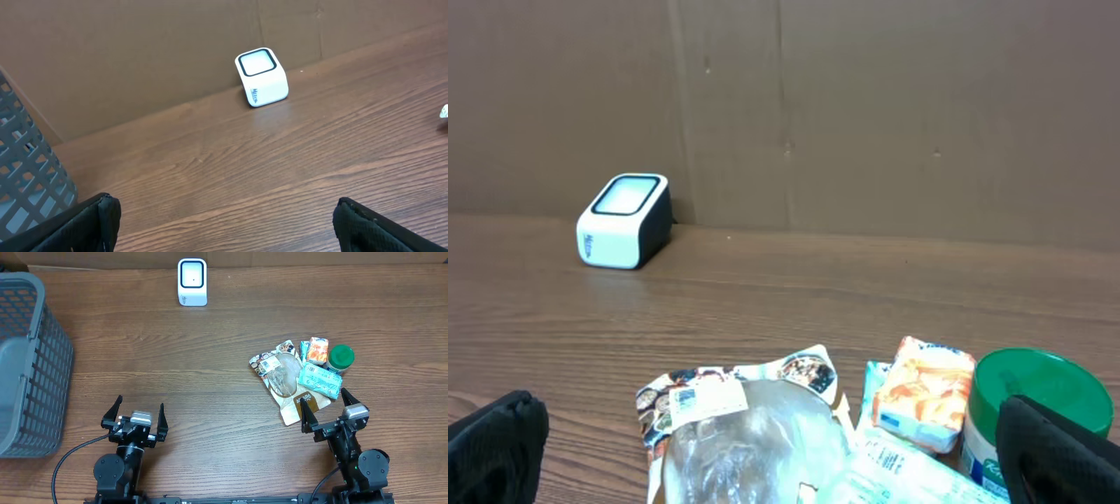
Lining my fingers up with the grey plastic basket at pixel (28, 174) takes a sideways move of 23.4 centimetres to the left.
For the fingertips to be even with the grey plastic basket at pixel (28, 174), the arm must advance 14.4 centimetres.
